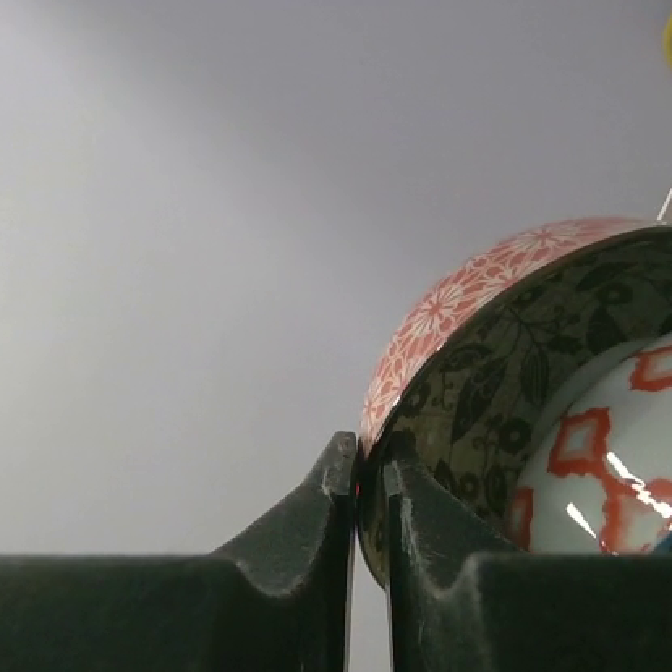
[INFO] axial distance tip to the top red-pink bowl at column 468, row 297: 1.1 centimetres.
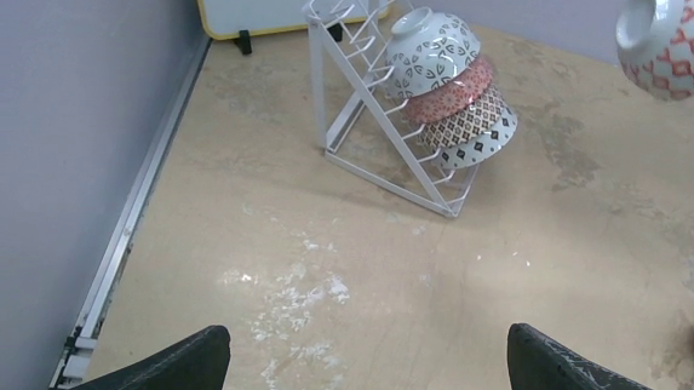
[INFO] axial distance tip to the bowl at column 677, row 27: 29.4 centimetres.
